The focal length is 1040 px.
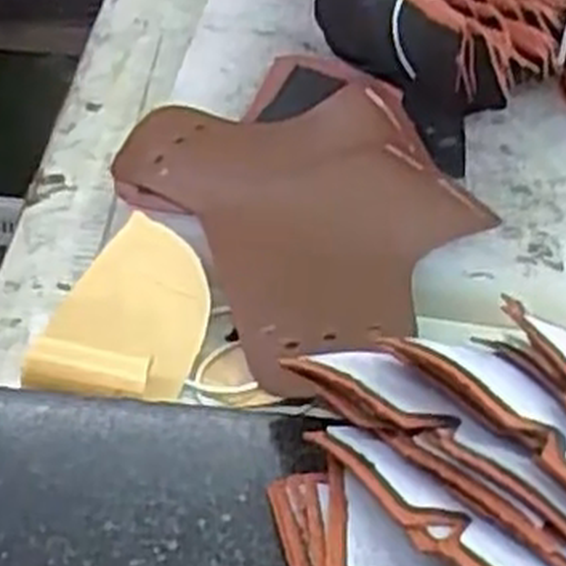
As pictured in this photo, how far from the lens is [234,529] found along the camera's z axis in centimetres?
31.6

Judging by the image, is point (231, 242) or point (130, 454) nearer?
point (130, 454)

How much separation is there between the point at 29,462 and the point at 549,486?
0.532 feet

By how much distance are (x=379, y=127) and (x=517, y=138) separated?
71 millimetres

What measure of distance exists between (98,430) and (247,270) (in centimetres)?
11.3

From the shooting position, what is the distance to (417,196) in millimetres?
441

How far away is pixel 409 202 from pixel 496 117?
81 millimetres

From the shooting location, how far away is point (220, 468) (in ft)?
1.10

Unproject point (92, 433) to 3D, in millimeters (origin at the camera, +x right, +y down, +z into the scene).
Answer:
(-64, 50, 345)

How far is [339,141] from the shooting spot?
1.490 feet

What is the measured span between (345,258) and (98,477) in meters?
0.15

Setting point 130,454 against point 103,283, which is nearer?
point 130,454

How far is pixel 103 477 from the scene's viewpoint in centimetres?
33.1

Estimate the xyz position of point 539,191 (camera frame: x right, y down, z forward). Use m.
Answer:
(0.111, -0.039, 0.454)

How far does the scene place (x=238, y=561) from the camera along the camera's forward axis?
0.31 metres

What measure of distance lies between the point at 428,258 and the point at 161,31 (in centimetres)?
25.1

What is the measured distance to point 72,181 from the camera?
0.48m

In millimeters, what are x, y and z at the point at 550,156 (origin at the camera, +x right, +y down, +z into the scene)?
(120, -56, 475)

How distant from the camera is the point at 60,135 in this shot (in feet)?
1.68

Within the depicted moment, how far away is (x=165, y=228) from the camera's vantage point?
41.6 centimetres
